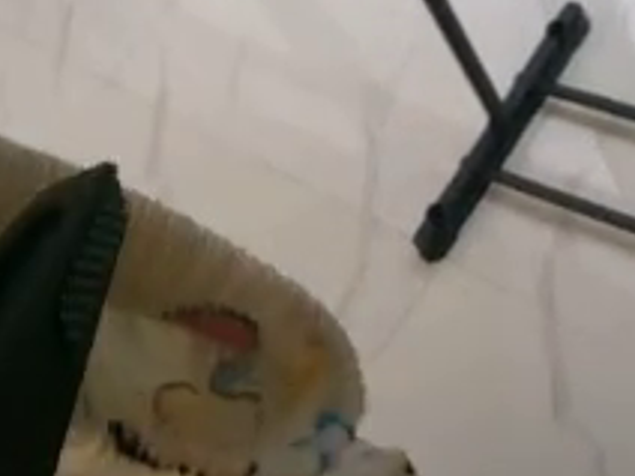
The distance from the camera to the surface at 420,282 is 1.22 m.
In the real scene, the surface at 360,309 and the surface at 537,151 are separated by 0.31 m, point to point.
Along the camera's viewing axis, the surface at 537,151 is 1.24 m out.
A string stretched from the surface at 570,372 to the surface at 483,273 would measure 0.17 m.
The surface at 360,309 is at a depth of 1.24 m.
